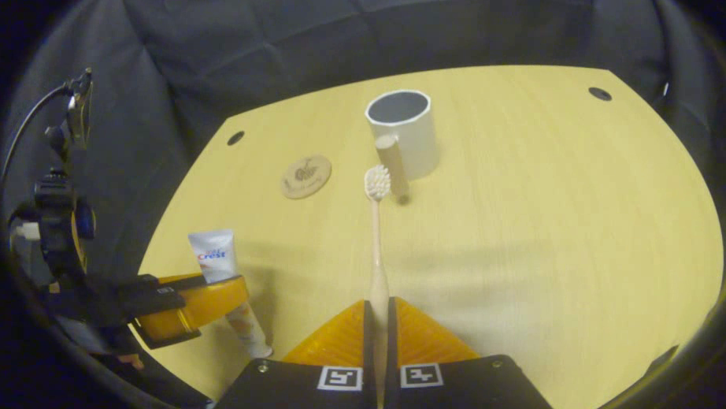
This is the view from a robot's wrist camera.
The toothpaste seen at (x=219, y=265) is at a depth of twenty centimetres.
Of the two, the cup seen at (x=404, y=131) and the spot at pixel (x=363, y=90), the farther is the spot at pixel (x=363, y=90).
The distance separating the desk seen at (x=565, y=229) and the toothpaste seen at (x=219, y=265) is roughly thirty-five centimetres.
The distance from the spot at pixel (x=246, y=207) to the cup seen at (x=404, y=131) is twenty-nine centimetres.
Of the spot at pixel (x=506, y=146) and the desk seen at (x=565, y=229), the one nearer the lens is the desk seen at (x=565, y=229).
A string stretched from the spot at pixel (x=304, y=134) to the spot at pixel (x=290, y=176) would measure thirteen centimetres.
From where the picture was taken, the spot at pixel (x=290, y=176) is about forty centimetres away.
